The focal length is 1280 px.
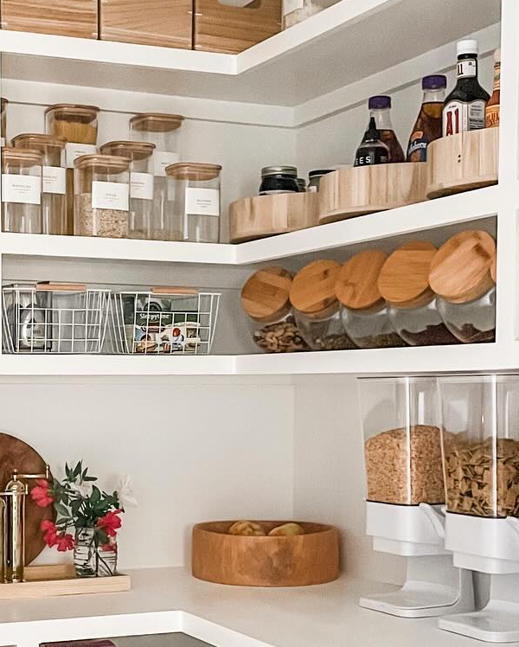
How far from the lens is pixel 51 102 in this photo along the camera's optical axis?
270 centimetres

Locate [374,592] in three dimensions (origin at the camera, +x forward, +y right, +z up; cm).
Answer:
(246, 22, -52)

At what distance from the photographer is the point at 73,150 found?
256cm

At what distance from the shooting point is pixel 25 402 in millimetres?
2663

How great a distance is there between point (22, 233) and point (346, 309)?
0.62 m

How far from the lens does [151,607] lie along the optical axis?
7.53ft

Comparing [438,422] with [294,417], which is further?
[294,417]

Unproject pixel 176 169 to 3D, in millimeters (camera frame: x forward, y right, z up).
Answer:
(2548, -165, 297)

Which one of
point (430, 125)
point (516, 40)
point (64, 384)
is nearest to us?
point (516, 40)

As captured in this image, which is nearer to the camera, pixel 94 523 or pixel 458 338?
pixel 458 338

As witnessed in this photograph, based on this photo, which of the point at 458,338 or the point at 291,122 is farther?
the point at 291,122

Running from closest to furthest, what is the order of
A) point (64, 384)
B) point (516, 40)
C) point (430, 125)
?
1. point (516, 40)
2. point (430, 125)
3. point (64, 384)

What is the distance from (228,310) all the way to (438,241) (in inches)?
25.8

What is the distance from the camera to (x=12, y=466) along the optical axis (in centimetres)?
263

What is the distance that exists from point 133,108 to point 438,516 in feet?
3.79

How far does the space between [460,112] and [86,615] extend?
104 cm

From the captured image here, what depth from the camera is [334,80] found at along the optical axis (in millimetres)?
2701

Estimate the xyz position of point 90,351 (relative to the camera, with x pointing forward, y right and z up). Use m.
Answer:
(2.51, -0.33, -0.06)

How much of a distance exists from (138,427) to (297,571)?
1.62 feet

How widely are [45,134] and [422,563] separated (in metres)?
1.13

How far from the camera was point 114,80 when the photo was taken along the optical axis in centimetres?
266

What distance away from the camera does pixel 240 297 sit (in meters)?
2.78

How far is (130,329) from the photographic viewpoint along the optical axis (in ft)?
8.20
